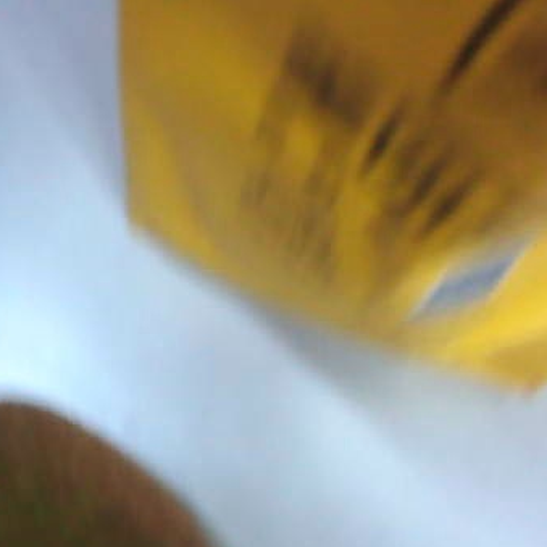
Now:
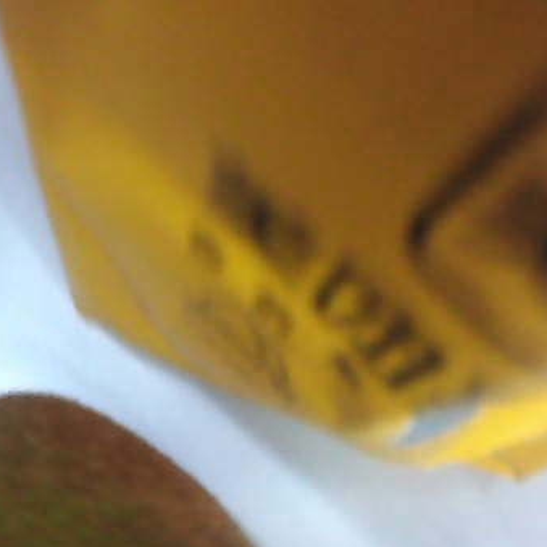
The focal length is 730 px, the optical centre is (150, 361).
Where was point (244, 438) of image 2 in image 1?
[275, 343]
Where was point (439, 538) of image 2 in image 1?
[450, 444]
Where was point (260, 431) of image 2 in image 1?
[290, 338]
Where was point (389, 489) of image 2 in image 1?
[407, 397]
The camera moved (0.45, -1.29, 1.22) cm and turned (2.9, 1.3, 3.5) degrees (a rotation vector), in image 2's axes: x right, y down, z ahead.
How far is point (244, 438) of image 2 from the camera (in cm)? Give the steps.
In image 1: (275, 343)
Lens distortion: small
Without the rotation = (275, 343) rotated by (-2.9, -1.3, -3.5) degrees = (258, 373)
Shift in y = 373 - 438 = -65 px
Pixels from centre = 373 - 361 = 12 px
Depth = (focal length * move down - pixels from centre * move ahead) / shift = (730 * (-1.29) - 12 * 1.22) / (-65) = (-941.7 - 14.64) / (-65) = -956.34 / (-65) = 14.7 cm
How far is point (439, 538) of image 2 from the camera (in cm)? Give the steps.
In image 1: (450, 444)
Lens distortion: small
Without the rotation = (450, 444) rotated by (-2.9, -1.3, -3.5) degrees = (438, 463)
Shift in y = 463 - 538 = -75 px
Pixels from centre = 463 - 361 = 102 px
Depth = (focal length * move down - pixels from centre * move ahead) / shift = (730 * (-1.29) - 102 * 1.22) / (-75) = (-941.7 - 124.44) / (-75) = -1066.14 / (-75) = 14.2 cm
